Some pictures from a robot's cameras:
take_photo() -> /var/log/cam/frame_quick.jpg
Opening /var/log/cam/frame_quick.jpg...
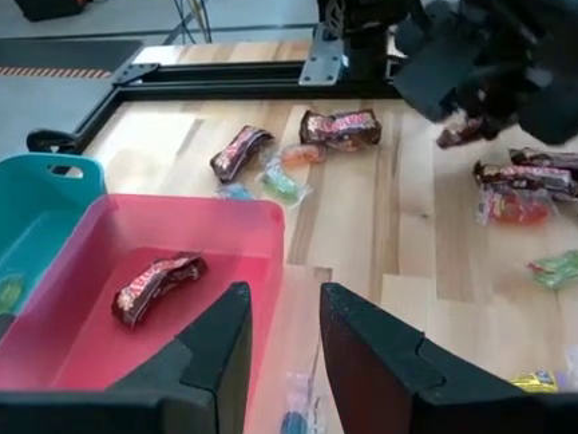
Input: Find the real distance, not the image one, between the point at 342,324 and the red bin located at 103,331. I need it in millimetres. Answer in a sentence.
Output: Going straight from the point at 342,324 to the red bin located at 103,331 covers 342 millimeters.
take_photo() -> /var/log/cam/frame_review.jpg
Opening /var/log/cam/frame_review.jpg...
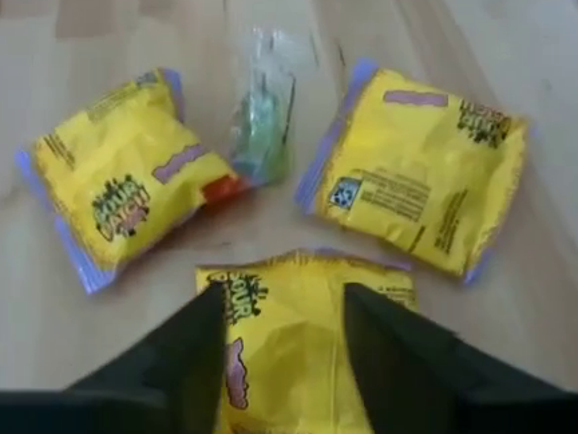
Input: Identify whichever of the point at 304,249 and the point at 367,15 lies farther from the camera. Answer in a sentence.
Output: Between the point at 304,249 and the point at 367,15, the one lying at greater depth is the point at 367,15.
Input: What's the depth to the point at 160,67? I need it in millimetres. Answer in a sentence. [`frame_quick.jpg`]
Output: Looking through the camera, the point at 160,67 is about 683 millimeters away.
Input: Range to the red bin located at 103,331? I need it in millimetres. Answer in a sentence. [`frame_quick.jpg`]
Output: The range from the camera to the red bin located at 103,331 is 369 millimeters.
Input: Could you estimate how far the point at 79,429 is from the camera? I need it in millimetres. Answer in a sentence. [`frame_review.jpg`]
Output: The camera sees the point at 79,429 at a depth of 33 millimeters.
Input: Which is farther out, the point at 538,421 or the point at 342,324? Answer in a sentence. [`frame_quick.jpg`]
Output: Comparing the point at 342,324 and the point at 538,421, the more distant object is the point at 342,324.
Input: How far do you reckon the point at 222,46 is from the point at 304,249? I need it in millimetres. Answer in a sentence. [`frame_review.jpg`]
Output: The distance separating the point at 222,46 and the point at 304,249 is roughly 115 millimeters.
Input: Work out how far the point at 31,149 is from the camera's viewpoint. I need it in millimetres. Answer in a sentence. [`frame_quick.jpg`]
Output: Looking through the camera, the point at 31,149 is about 550 millimeters away.
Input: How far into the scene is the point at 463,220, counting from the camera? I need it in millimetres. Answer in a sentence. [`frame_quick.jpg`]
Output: The image puts the point at 463,220 at a depth of 423 millimeters.
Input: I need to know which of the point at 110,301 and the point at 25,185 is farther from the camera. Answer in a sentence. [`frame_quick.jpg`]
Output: In terms of distance to the camera, between the point at 110,301 and the point at 25,185 the larger belongs to the point at 25,185.
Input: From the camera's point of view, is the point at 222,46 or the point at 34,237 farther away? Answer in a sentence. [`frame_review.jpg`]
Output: Given the point at 34,237 and the point at 222,46, the farther one from the lens is the point at 222,46.
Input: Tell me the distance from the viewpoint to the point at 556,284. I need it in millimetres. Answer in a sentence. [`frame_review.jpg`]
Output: From where the picture was taken, the point at 556,284 is about 168 millimeters away.
